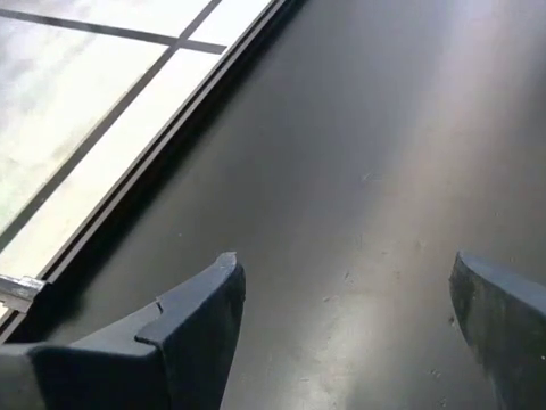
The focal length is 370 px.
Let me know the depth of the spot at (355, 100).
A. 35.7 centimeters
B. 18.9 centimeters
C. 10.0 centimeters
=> A
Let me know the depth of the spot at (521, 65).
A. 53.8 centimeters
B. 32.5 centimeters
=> B
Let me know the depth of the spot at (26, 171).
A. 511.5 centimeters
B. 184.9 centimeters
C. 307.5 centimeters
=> B
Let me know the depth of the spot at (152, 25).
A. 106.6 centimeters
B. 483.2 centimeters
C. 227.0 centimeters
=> C
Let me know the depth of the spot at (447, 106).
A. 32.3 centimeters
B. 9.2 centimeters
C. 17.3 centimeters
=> A
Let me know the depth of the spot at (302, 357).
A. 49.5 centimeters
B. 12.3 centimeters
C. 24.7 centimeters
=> C
